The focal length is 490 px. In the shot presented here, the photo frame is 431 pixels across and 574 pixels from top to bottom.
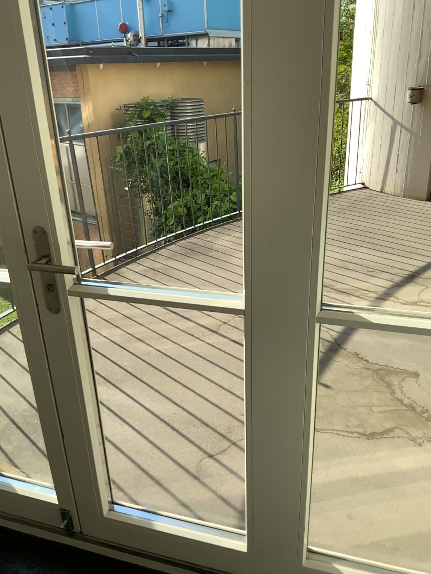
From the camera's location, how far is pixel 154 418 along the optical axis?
2227 millimetres

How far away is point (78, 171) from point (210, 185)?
1.66 m

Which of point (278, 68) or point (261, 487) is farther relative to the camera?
point (261, 487)

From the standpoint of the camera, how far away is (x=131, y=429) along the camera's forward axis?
2.16 meters

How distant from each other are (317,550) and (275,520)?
17cm

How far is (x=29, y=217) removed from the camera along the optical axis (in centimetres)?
119

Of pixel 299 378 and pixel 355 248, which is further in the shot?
pixel 355 248

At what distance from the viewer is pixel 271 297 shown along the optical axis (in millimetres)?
1086

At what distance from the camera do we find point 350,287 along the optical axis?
7.79ft

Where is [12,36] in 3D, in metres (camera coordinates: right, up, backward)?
(-0.42, 0.52, -1.03)

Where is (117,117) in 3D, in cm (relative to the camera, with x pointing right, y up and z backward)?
(-59, 101, -295)

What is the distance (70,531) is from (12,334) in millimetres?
967

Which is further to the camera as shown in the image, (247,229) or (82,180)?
(82,180)

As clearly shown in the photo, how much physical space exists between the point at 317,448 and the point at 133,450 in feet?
2.47

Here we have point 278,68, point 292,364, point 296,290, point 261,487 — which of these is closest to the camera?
point 278,68

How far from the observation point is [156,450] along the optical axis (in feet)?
6.67

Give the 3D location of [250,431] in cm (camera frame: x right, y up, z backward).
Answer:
(9, -37, -125)

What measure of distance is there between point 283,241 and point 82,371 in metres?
0.69

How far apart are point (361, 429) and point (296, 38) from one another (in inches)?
66.9

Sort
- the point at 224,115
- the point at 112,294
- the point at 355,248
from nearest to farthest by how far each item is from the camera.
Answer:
the point at 112,294 < the point at 355,248 < the point at 224,115

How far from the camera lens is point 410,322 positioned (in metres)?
1.02

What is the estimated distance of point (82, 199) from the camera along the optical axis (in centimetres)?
270

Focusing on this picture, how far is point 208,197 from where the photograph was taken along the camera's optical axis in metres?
4.16
